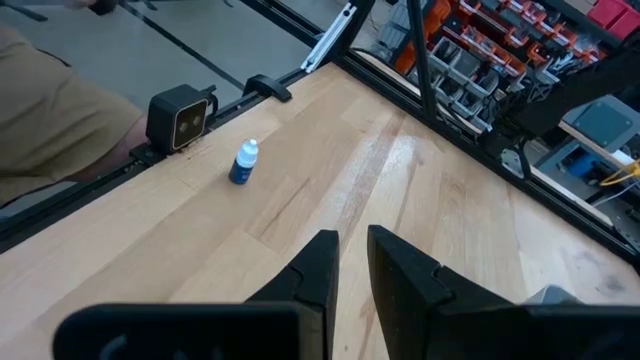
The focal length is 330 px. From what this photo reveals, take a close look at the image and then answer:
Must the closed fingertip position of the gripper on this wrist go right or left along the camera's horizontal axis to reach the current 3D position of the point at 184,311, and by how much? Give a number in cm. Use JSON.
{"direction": "left", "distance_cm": 2.6}

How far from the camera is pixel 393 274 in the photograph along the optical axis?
7.8 centimetres

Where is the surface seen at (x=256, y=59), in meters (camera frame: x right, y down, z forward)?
(-0.472, -0.885, 2.338)

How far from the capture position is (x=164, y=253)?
9.11 inches

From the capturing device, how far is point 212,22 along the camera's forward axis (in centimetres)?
243.3

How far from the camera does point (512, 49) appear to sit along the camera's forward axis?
193.4 cm

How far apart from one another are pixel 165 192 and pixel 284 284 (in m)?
0.235

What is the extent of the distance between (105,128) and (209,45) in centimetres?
187.5

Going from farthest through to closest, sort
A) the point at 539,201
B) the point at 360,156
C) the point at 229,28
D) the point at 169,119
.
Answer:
1. the point at 229,28
2. the point at 539,201
3. the point at 360,156
4. the point at 169,119

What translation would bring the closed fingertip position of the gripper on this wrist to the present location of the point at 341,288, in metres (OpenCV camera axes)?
(0.007, 0.075, 0.172)

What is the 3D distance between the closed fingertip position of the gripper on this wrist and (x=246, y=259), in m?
0.171

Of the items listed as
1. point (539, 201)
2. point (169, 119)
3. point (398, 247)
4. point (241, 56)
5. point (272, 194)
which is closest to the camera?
point (398, 247)

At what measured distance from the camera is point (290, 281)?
6.7 centimetres

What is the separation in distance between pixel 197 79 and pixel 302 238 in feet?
5.921

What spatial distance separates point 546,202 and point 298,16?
2.037 feet

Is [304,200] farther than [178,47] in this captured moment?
No

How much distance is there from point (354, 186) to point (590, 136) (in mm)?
2176

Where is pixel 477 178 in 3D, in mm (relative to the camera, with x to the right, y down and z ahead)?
(279, -5, 576)

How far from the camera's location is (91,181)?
24.6 cm

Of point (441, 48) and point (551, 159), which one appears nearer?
point (441, 48)

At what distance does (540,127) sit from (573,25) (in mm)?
1697

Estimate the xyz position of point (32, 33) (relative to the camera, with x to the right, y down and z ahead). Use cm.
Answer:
(-134.9, -69.1, 149.7)

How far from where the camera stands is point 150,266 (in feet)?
0.723

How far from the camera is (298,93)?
49.0cm

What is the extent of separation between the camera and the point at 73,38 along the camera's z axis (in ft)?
5.260

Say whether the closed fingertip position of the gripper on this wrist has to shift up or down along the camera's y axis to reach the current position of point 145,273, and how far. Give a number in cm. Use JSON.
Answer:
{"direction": "down", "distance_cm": 4.3}
